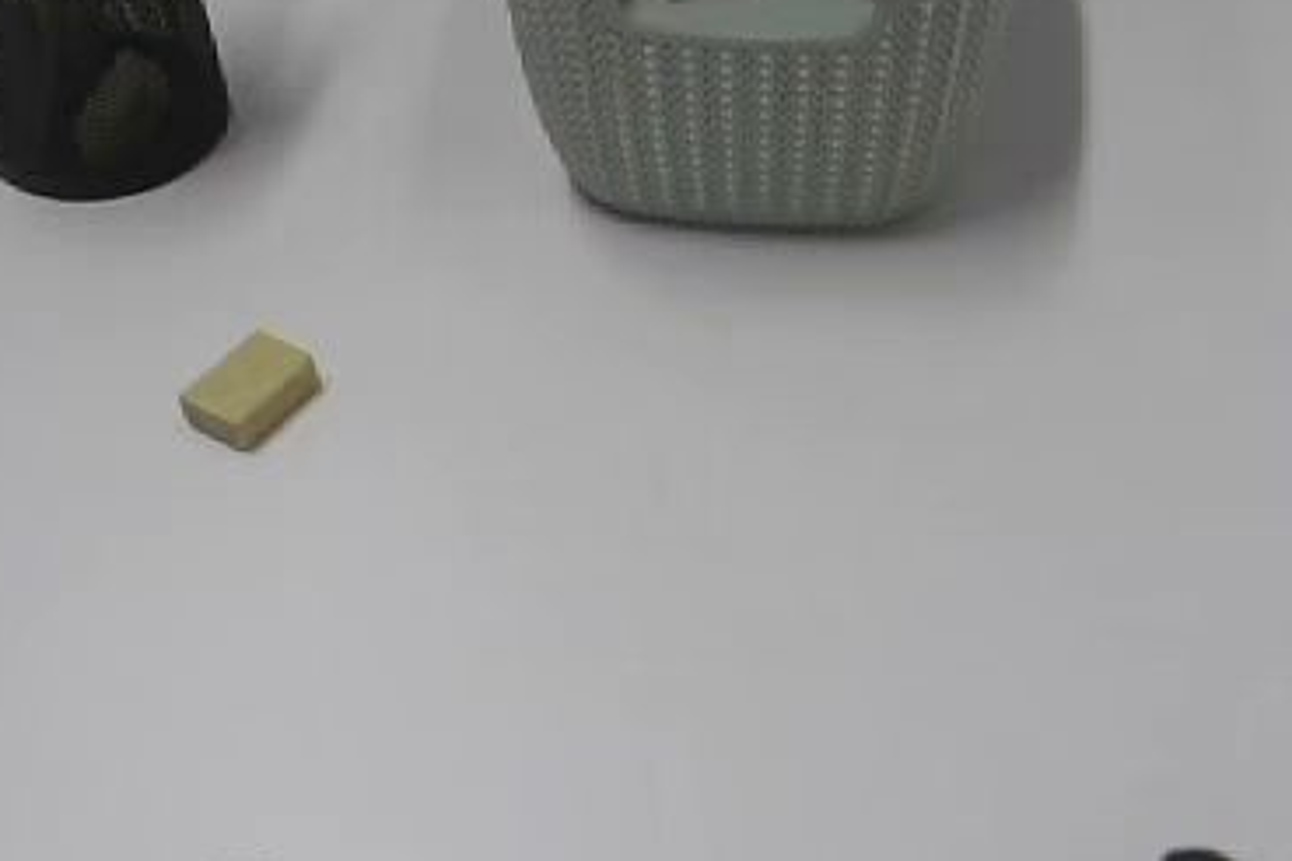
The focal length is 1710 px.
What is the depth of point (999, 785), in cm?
40.1
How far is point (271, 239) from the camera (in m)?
0.52
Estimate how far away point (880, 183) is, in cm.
50.1
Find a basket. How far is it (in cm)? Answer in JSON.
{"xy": [807, 92], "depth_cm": 47.2}
